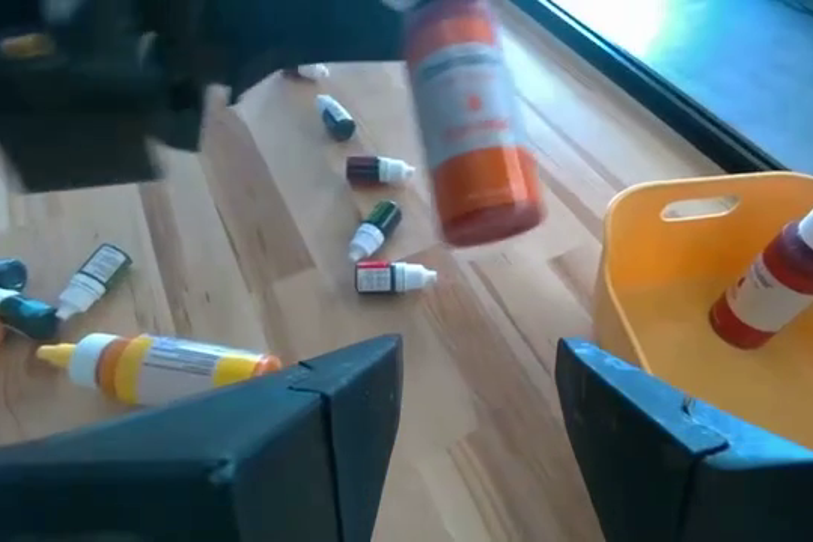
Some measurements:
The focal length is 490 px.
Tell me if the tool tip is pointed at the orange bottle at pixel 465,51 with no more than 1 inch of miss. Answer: No
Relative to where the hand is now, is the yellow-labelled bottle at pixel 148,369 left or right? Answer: left
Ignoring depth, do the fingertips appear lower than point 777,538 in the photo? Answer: No
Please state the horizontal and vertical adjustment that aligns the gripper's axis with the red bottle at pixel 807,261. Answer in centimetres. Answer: right by 16.7, down by 2.2
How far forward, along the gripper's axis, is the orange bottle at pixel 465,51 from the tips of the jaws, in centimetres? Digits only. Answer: 7.5
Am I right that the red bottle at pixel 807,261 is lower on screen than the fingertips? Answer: No
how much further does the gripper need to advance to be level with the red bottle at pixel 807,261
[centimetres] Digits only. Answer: 12.5
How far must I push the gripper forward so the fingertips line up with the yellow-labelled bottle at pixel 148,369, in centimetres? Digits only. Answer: 10.2
